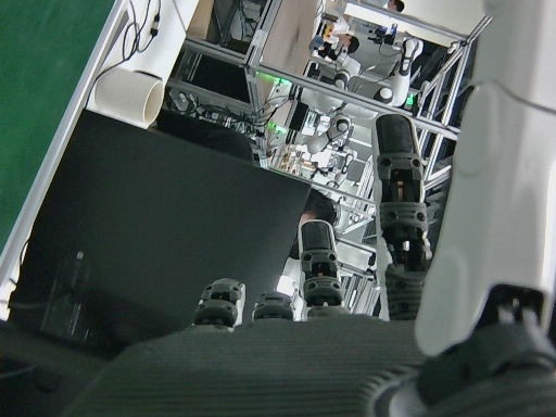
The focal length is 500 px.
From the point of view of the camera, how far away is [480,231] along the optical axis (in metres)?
0.076

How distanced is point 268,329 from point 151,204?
53.6 cm

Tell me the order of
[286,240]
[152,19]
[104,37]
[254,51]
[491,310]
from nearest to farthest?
[491,310], [104,37], [286,240], [152,19], [254,51]

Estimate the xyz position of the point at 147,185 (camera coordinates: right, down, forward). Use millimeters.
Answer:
(-160, -29, 619)

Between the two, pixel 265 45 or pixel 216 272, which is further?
pixel 265 45

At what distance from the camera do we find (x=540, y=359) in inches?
2.71

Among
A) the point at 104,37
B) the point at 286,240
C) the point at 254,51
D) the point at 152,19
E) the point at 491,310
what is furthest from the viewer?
the point at 254,51

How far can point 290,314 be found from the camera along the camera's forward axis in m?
0.221

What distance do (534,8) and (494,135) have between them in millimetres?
22

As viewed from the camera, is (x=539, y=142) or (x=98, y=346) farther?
(x=98, y=346)

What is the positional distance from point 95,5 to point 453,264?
0.235m

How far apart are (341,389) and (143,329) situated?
590 millimetres

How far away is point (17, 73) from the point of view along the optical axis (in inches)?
8.24

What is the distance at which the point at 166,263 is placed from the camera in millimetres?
623

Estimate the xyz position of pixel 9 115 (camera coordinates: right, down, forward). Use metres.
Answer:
(-0.114, -0.039, 0.214)

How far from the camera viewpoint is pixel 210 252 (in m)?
0.616

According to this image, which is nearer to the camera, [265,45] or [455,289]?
[455,289]

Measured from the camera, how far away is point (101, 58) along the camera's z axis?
28.4 centimetres

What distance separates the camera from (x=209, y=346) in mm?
100

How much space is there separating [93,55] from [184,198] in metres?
0.352

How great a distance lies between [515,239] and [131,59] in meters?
1.003

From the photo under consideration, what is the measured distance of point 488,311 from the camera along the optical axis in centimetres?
7.5

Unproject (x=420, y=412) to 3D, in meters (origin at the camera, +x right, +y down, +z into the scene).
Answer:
(0.022, 0.032, 0.079)
